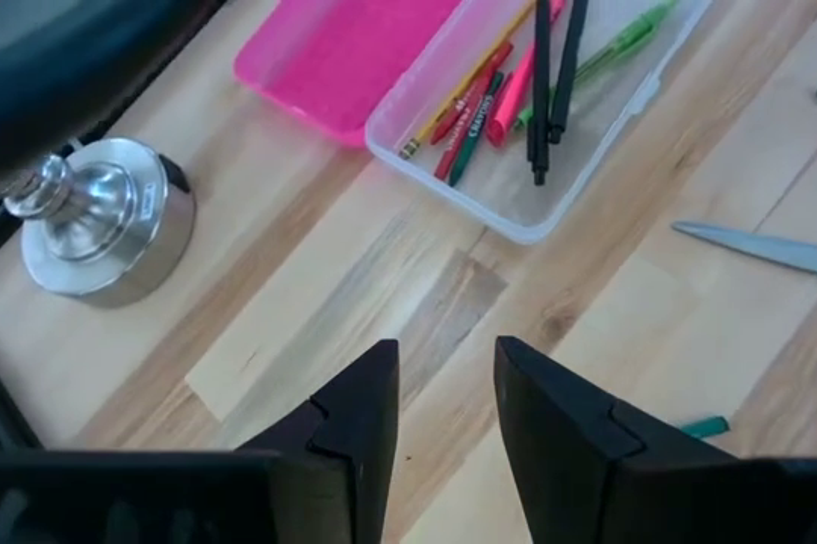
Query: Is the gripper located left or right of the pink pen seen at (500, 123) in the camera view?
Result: left
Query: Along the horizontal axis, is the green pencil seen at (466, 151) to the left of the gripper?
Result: no
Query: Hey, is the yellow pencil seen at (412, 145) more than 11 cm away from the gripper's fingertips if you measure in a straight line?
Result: yes
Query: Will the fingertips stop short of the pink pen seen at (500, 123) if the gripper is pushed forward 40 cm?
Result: no
